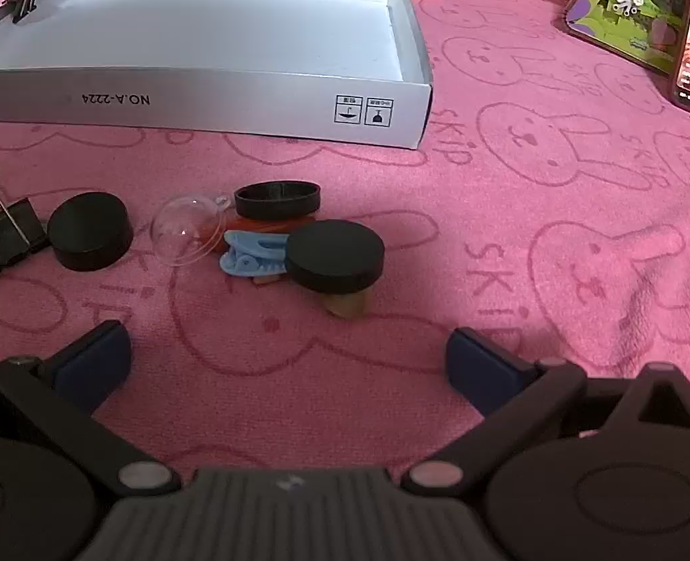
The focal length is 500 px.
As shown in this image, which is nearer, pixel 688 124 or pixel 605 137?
pixel 605 137

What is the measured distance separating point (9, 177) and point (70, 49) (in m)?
0.142

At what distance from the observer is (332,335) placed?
0.167 meters

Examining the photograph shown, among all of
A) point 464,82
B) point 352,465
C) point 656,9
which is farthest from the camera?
point 656,9

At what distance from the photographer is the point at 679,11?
32.8 cm

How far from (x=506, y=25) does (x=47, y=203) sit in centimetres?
39.0

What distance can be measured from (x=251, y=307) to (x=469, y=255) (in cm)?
8.9

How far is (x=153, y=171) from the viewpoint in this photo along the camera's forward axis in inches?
8.24

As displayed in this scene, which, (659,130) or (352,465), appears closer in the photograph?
(352,465)

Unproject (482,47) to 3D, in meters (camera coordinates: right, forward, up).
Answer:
(0.109, 0.342, 0.174)

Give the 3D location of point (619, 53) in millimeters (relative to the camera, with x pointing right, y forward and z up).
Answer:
(263, 380, 199)

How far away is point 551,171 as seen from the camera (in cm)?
24.2

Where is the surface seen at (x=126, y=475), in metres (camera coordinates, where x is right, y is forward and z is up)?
(-0.028, 0.058, -0.026)

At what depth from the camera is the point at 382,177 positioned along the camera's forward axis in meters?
0.224

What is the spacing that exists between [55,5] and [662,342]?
0.487 metres

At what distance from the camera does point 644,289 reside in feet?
0.630

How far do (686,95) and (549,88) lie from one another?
14.3cm

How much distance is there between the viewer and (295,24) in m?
0.326

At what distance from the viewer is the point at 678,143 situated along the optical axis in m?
0.287

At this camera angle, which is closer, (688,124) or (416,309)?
(416,309)

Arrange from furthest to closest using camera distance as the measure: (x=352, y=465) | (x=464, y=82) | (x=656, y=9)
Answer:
(x=656, y=9) > (x=464, y=82) > (x=352, y=465)

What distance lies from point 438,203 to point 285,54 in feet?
0.505

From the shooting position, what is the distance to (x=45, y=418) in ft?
0.217
